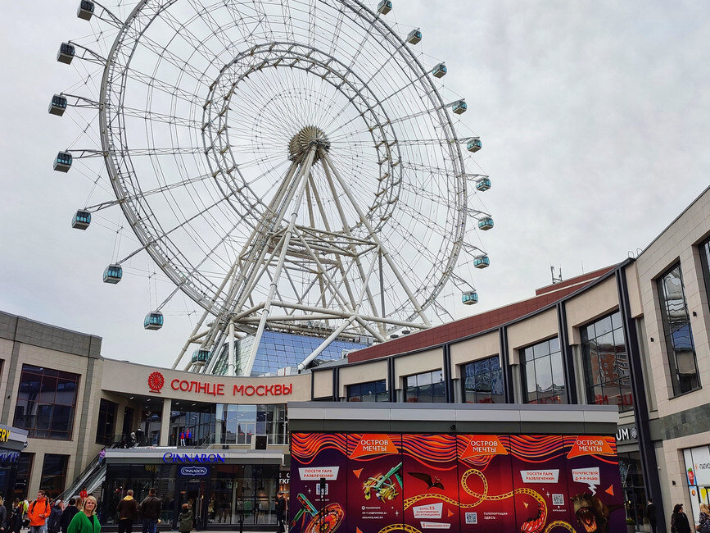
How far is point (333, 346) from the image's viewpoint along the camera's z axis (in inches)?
2598

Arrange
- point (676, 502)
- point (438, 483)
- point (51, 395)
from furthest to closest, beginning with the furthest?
1. point (51, 395)
2. point (676, 502)
3. point (438, 483)

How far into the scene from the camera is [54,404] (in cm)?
4356

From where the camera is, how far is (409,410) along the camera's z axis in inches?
799

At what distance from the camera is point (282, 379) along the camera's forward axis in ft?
178

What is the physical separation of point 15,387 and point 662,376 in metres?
34.8

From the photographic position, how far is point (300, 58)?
2130 inches

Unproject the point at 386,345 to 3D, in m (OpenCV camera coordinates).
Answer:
(2.36, 6.03, 53.76)

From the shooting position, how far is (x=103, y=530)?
34143mm

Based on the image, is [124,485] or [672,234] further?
[124,485]

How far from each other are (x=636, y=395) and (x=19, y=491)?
34016mm

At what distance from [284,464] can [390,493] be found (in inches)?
1238

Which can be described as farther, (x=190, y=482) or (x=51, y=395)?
(x=51, y=395)

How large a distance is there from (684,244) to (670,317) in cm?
321

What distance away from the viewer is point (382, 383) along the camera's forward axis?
52.2 m

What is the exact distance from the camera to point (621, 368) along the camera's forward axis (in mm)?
32117

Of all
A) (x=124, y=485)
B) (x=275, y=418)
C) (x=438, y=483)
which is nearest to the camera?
(x=438, y=483)

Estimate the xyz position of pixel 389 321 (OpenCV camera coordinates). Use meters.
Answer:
(2.91, 4.69, 59.77)

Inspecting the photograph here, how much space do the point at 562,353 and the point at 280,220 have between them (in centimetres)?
2909

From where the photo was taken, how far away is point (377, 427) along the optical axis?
2018cm

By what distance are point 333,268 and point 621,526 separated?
155 ft

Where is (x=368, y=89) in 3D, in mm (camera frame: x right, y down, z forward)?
(1081, -14792, 58312)

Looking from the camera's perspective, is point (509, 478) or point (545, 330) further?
point (545, 330)
